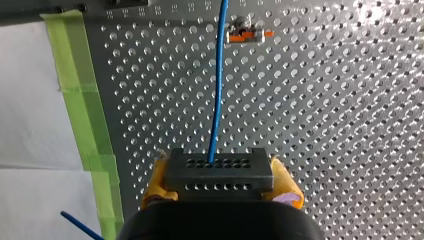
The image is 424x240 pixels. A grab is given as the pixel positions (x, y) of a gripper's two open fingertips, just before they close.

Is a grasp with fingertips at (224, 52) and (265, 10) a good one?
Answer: Yes

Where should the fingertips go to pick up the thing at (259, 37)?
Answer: [[240, 54], [243, 9]]

